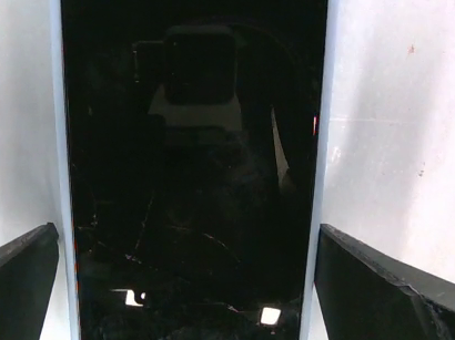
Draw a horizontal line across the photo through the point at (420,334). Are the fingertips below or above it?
Above

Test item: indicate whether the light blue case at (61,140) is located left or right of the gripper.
left

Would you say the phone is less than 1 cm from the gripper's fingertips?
No

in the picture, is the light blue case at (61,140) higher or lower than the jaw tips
Higher

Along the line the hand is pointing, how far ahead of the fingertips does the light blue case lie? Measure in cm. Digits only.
1.3

